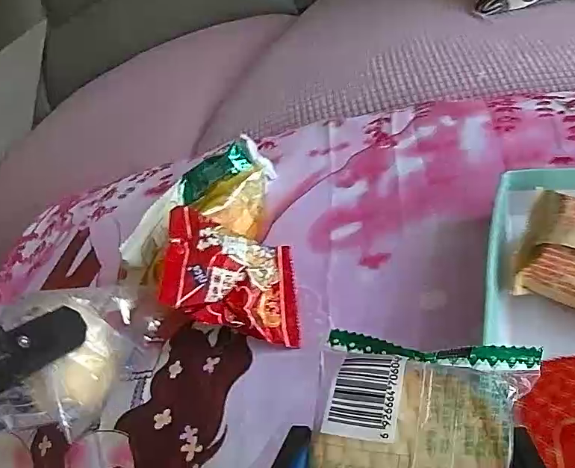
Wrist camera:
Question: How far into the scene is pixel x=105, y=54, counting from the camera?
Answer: 1039 millimetres.

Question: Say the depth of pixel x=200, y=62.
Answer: 756 millimetres.

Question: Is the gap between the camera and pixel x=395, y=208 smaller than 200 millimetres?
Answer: Nope.

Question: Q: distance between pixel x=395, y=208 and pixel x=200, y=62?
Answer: 599 millimetres.

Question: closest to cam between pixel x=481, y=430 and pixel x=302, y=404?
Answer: Pixel x=481, y=430.

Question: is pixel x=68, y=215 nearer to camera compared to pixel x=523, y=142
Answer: Nope.

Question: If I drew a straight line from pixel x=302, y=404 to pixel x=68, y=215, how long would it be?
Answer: 395 millimetres.

